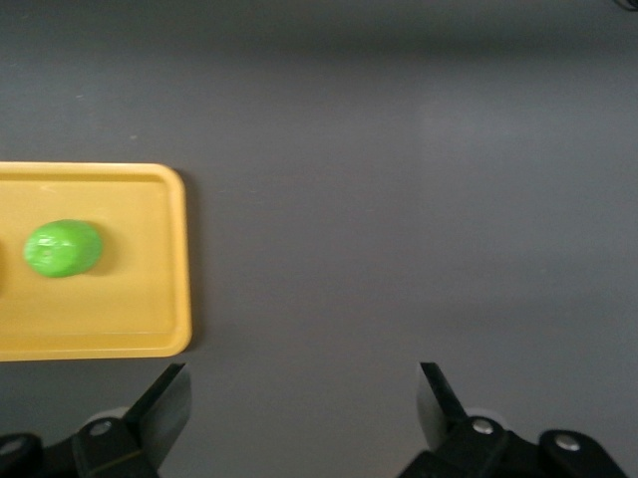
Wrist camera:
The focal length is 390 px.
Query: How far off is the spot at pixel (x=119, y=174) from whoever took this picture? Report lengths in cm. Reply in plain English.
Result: 50.5 cm.
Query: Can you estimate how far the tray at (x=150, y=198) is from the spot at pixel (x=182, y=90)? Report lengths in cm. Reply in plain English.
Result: My estimate is 15.3 cm.
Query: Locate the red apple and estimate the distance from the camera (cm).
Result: I can't answer that: there isn't a red apple in the photo.
